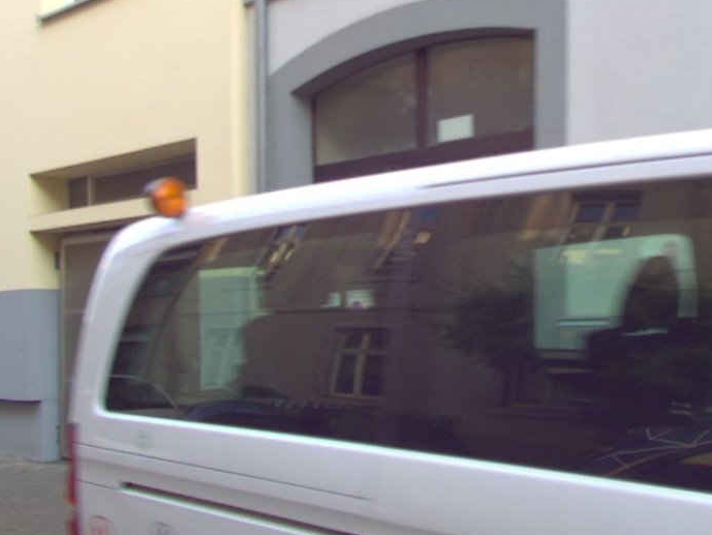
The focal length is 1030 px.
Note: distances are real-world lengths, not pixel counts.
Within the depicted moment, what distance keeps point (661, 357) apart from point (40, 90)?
9910 mm

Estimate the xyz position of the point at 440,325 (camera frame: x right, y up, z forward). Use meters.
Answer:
(0.18, -0.12, 2.17)

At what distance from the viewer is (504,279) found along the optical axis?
6.89 feet

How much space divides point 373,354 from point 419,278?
0.70 ft

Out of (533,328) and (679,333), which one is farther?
(533,328)

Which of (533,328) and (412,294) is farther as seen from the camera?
(412,294)

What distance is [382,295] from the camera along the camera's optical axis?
2.30 metres

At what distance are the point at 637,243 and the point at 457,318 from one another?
0.37m

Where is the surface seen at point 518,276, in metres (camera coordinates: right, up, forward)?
(0.33, -0.02, 2.05)

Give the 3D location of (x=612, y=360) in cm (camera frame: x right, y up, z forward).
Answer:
(48, -17, 191)

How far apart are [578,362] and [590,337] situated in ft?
0.20

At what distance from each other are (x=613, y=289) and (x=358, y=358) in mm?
665

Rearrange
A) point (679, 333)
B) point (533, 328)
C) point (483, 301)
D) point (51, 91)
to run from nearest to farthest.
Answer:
point (679, 333) < point (533, 328) < point (483, 301) < point (51, 91)

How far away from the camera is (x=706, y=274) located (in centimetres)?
187

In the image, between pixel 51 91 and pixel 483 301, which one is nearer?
pixel 483 301

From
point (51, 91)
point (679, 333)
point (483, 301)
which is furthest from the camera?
point (51, 91)

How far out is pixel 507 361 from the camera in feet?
6.82

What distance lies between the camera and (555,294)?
1997 millimetres

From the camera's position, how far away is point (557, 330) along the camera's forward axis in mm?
1998

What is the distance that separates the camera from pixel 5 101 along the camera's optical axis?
447 inches

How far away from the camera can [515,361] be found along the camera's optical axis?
7.26 ft

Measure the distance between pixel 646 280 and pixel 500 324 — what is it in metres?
0.31

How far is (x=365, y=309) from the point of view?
2399mm
